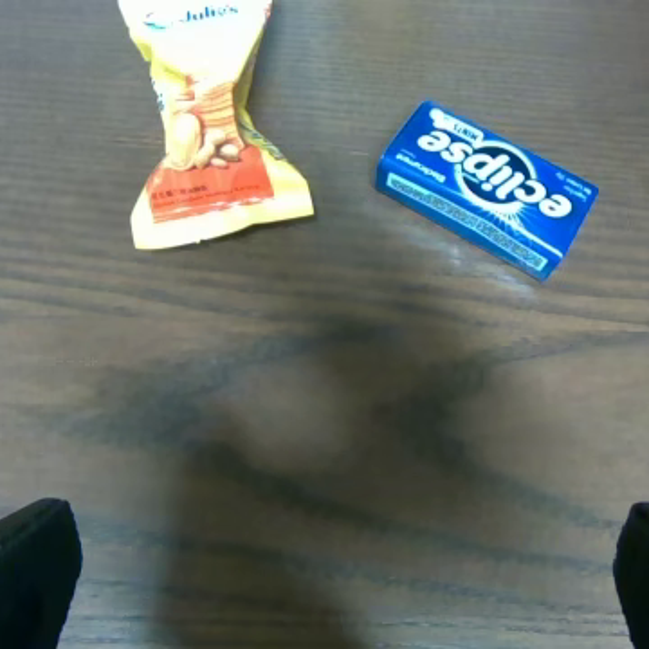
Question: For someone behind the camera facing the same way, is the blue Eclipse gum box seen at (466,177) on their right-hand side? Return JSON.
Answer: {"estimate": "yes"}

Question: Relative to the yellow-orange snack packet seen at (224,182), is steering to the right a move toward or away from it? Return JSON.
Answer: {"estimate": "away from"}

